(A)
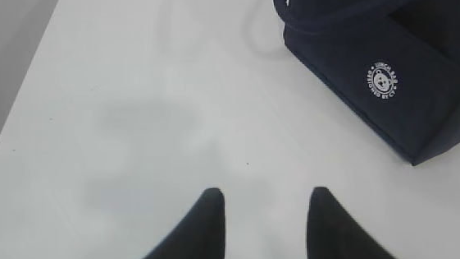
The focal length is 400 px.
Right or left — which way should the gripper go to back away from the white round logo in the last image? left
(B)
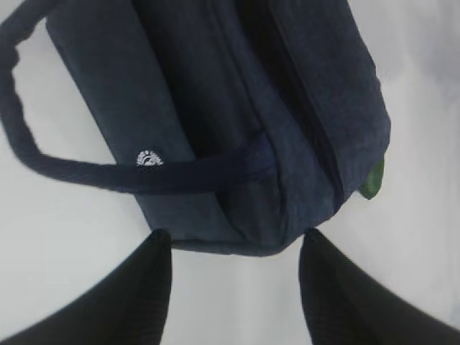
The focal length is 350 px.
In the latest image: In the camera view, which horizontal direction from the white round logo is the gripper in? right
